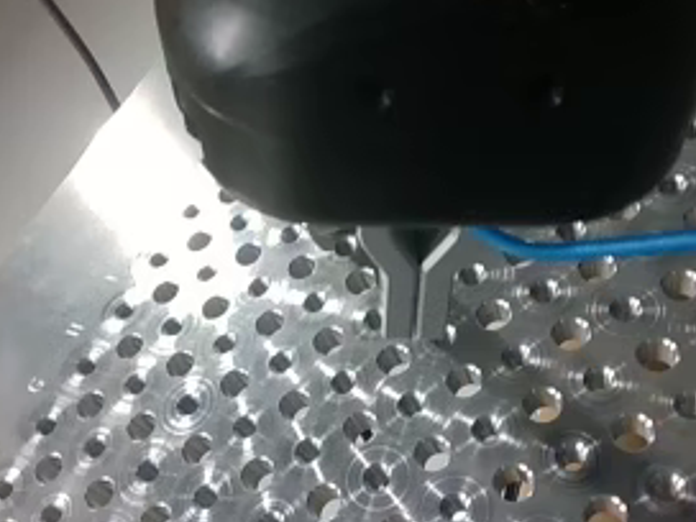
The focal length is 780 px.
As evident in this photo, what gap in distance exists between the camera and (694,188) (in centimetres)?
20.2

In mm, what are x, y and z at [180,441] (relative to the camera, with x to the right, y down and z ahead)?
(-45, 48, 205)

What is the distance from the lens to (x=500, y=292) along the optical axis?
0.663ft

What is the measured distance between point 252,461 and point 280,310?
4.5cm

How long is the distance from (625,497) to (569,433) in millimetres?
18

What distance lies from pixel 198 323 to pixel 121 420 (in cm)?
3.5

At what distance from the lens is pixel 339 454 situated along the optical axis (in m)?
0.189

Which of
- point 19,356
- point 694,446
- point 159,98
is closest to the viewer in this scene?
point 694,446

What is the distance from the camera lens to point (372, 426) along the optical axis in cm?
19.1

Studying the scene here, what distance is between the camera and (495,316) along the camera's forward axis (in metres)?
0.199

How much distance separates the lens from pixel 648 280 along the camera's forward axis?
19.1 cm

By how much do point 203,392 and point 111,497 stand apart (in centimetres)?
3.6

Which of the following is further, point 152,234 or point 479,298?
point 152,234

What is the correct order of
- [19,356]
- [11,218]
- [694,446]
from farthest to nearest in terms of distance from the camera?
[11,218], [19,356], [694,446]

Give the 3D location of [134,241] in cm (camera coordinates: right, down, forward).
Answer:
(-7.0, -0.6, 25.7)

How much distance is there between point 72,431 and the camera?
0.219m

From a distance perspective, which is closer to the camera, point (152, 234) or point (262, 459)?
point (262, 459)

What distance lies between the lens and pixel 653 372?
0.177 meters

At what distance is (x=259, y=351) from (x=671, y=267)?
0.109 meters

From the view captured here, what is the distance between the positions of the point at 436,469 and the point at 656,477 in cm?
4.8

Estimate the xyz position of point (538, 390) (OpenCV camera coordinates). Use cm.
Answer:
(4.5, 3.1, 18.3)

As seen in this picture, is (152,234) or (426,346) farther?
(152,234)

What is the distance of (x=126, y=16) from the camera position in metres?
1.685
